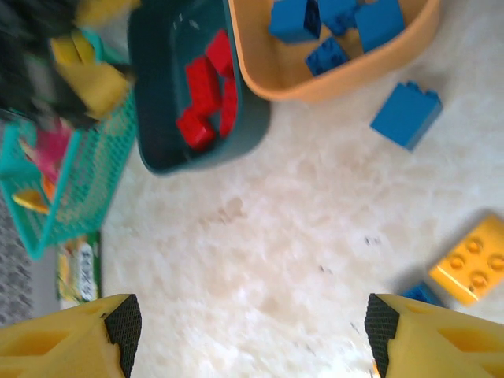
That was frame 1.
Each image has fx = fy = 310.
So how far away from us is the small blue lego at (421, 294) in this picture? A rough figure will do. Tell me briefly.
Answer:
23 centimetres.
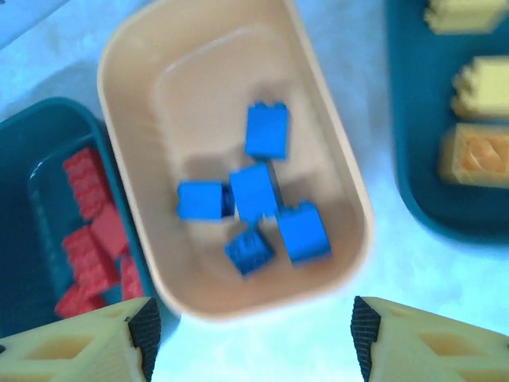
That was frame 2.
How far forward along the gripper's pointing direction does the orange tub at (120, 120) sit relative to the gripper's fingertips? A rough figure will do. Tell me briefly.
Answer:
Roughly 20 centimetres.
